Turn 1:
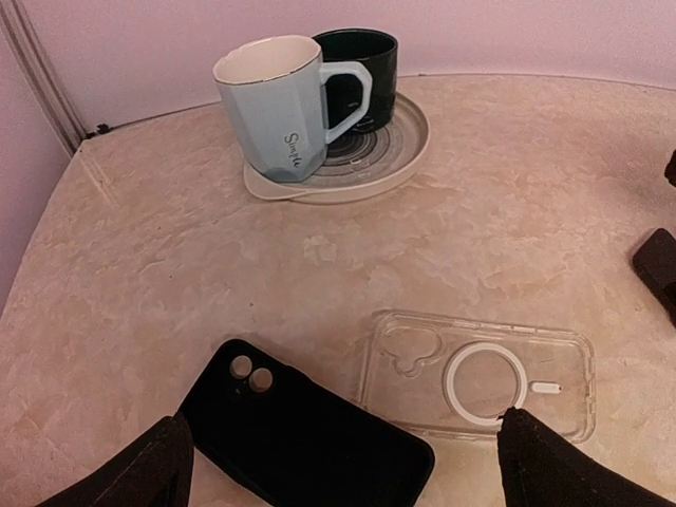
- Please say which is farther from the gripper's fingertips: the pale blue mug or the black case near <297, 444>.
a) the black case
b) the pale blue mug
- b) the pale blue mug
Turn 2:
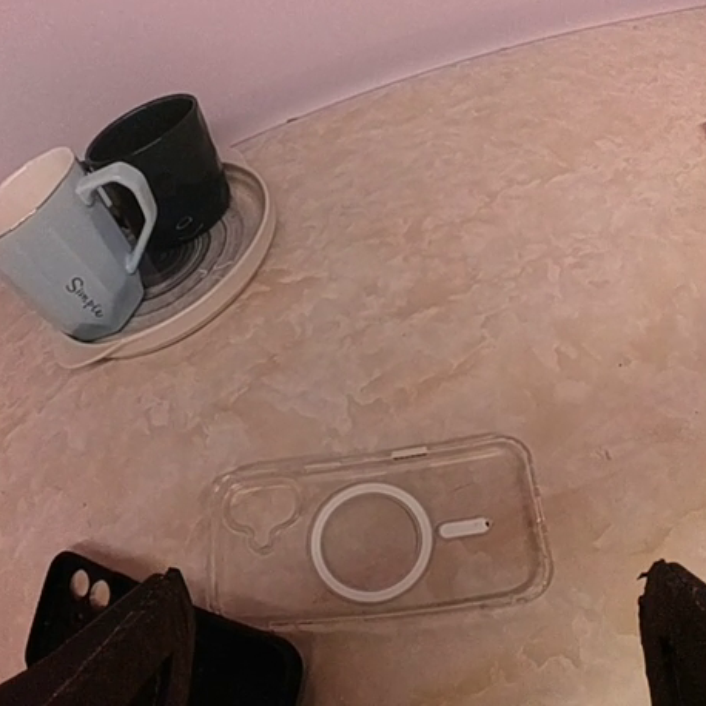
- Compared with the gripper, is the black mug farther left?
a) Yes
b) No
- a) Yes
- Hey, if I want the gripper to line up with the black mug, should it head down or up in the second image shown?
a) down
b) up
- b) up
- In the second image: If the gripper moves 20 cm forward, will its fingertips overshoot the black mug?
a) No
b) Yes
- a) No
